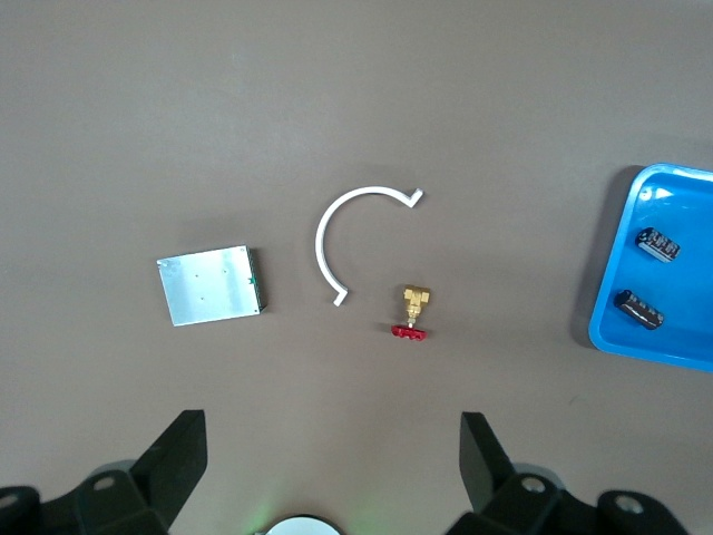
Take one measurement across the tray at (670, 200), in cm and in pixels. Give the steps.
Physical span ≈ 26.8 cm
Edges: (651, 166), (651, 360)
Span in pixels = 360 - 166 = 194 px
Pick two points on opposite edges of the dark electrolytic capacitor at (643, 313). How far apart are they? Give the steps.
Physical span ≈ 6.8 cm
Edges: (617, 294), (659, 325)
Span in pixels = √((659 - 617)² + (325 - 294)²) = 52 px
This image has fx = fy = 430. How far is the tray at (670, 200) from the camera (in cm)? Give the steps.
Depth = focal length × physical span / span in pixels = 430 × 26.8 / 194 = 59.4 cm
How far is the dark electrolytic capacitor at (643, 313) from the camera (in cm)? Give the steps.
Depth = focal length × physical span / span in pixels = 430 × 6.8 / 52 = 56.2 cm
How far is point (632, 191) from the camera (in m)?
0.561
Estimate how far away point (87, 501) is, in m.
0.098
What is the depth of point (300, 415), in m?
0.675
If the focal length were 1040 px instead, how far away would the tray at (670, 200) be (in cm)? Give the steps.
Depth = focal length × physical span / span in pixels = 1040 × 26.8 / 194 = 143.7 cm
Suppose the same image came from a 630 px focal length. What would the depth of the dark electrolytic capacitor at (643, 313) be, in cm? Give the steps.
Depth = focal length × physical span / span in pixels = 630 × 6.8 / 52 = 82.4 cm
